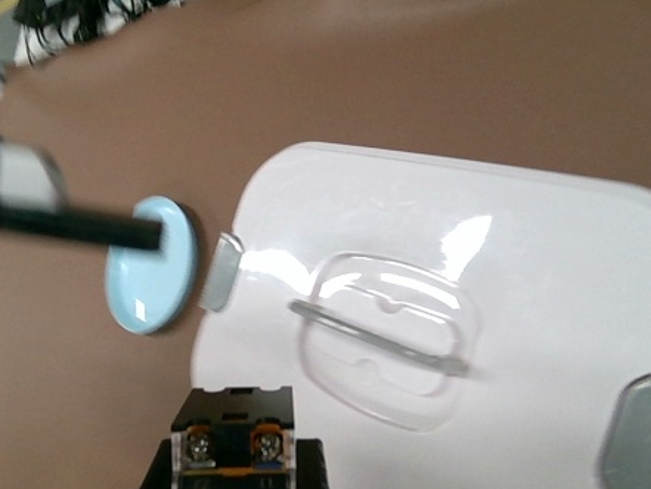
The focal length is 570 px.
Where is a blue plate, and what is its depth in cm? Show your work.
Location: (148, 282)
Endpoints: (119, 322), (185, 214)
Span in the image = sqrt((185 - 119)^2 + (322 - 214)^2) = 127 px
True span: about 17.1 cm
Distance = focal length * true span / span in the image = 570 * 17.1 / 127 = 76.7 cm
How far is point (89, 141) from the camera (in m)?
0.953
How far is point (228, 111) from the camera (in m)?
0.732
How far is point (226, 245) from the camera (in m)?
0.462
